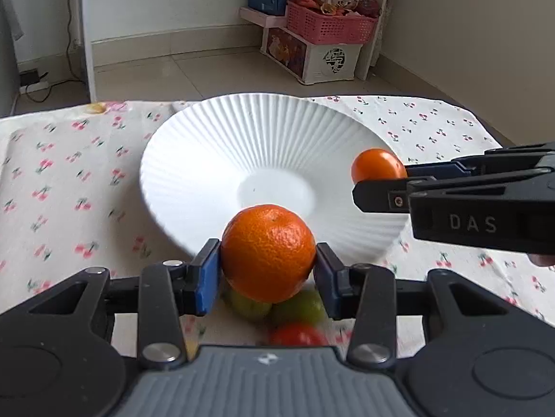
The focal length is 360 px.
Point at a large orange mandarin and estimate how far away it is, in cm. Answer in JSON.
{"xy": [269, 246], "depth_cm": 12.7}
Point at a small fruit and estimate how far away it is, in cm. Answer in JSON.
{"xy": [303, 307], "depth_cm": 20.4}
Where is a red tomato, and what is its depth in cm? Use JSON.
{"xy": [293, 333], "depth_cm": 18.2}
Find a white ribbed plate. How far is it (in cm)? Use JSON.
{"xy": [231, 153], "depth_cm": 31.4}
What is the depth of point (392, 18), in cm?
120.1
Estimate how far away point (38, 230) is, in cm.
23.1
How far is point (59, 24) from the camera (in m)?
0.95
